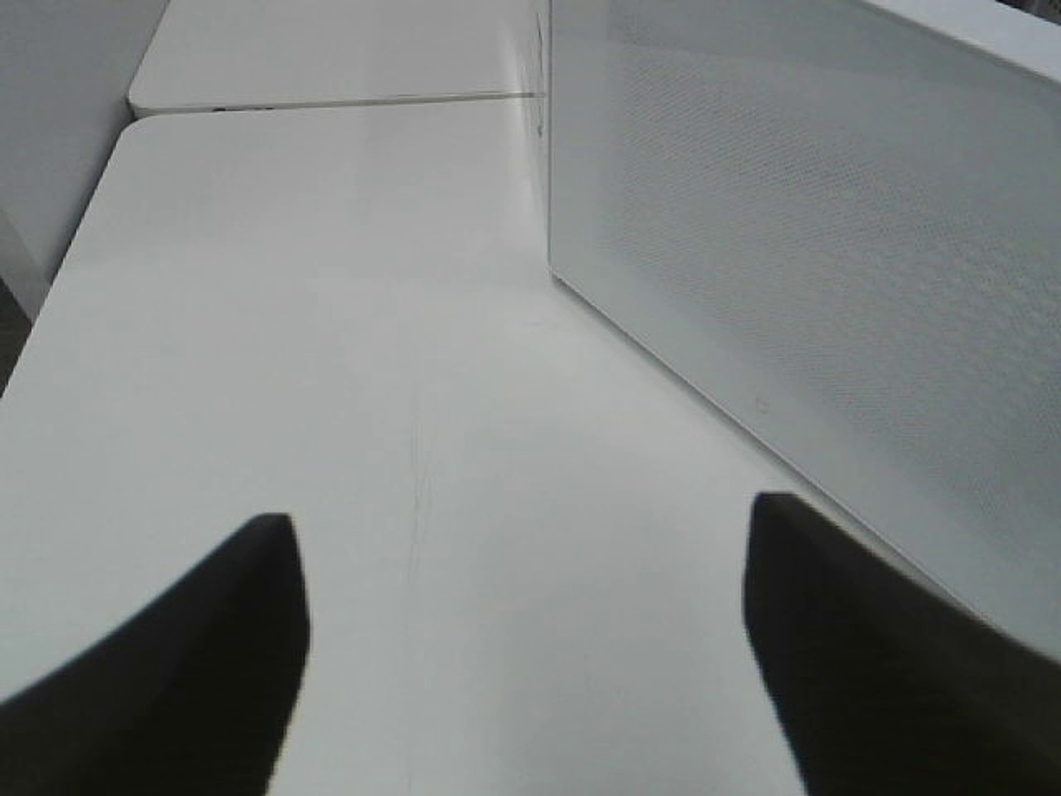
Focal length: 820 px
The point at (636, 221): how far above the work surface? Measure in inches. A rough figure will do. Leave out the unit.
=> 4
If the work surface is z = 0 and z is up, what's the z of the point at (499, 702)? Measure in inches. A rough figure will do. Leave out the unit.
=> 0
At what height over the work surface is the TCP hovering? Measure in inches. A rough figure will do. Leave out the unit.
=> 11
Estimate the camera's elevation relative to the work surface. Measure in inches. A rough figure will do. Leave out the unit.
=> 15
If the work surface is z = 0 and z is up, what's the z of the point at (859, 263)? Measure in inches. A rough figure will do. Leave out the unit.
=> 6
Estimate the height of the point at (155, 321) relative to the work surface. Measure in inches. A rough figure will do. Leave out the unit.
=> 0
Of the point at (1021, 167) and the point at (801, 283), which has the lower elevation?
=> point at (801, 283)
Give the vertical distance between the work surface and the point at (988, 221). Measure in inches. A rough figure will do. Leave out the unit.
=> 8
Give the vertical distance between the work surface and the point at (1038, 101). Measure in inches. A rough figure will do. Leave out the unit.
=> 10
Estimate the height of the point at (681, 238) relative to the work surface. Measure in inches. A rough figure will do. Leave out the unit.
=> 4
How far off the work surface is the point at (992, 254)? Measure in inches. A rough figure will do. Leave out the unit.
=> 7
